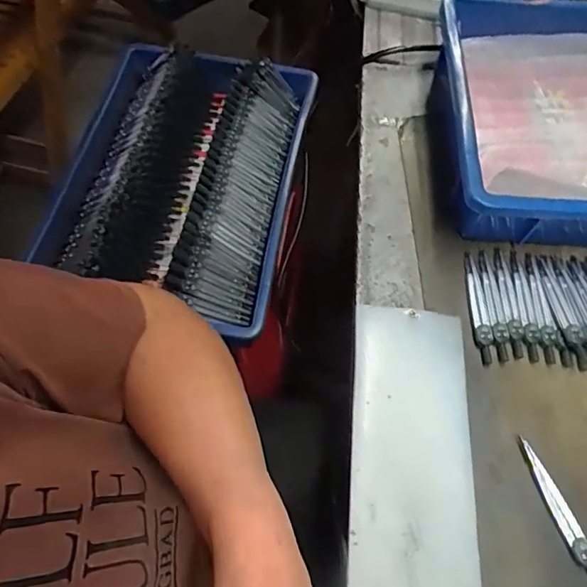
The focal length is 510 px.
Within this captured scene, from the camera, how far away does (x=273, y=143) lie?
70.1cm

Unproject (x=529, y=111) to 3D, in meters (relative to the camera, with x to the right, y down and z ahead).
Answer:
(0.263, -0.204, 0.569)

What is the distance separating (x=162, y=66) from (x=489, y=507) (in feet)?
2.081

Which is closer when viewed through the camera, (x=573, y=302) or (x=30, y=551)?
(x=30, y=551)

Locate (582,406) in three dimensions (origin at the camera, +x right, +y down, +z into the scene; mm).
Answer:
(242, 94, 426)

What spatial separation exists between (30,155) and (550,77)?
1014 mm

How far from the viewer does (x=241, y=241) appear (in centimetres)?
61.1

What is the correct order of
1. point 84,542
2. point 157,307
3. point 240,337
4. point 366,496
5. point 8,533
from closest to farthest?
1. point 8,533
2. point 84,542
3. point 157,307
4. point 366,496
5. point 240,337

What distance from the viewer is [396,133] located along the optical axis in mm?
548

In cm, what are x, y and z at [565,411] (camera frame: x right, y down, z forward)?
(22.6, 9.8, 42.3)

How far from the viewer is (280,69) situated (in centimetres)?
71.1

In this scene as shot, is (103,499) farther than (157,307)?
No

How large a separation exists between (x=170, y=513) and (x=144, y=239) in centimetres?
37.2

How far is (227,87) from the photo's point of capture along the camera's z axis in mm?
700

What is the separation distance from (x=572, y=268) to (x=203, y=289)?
370 millimetres

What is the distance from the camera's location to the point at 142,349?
29.2 cm

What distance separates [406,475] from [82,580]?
0.238 metres

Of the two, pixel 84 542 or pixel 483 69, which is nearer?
pixel 84 542

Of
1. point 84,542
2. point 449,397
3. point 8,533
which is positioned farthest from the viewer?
point 449,397

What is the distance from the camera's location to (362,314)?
448 millimetres

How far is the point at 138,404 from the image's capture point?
0.280m

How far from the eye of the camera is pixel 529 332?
448mm

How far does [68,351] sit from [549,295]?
0.408 meters
